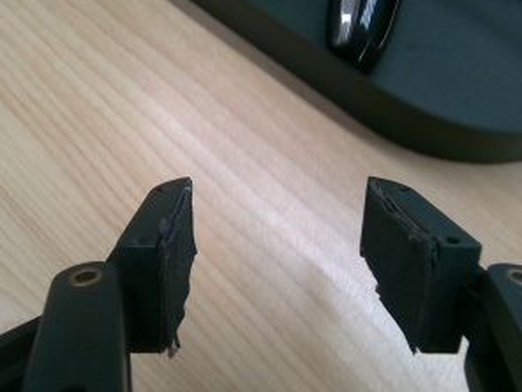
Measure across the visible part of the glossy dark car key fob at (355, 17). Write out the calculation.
Actual size ≈ 3.1 cm
Edges: (328, 14), (393, 23)
Size in the image = √((393 - 328)² + (23 - 14)²) = 66 px
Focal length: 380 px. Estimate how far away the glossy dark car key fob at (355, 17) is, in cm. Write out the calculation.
Depth = focal length · actual size / size in the image = 380 · 3.1 / 66 = 17.8 cm
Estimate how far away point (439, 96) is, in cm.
17.8
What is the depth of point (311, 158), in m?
0.17
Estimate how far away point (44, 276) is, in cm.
16.1
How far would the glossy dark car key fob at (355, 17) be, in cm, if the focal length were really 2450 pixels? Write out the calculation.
Depth = focal length · actual size / size in the image = 2450 · 3.1 / 66 = 115.1 cm
